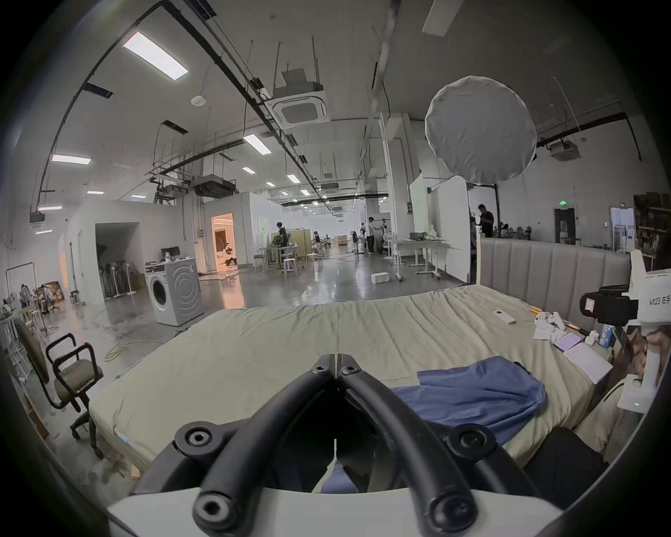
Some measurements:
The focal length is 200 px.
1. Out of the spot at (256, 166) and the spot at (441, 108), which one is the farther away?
the spot at (256, 166)
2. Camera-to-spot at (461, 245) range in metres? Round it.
2.8 m
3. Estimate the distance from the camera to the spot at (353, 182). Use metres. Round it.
8.1 m
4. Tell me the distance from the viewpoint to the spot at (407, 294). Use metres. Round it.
2.8 m
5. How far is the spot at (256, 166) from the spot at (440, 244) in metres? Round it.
7.5 m
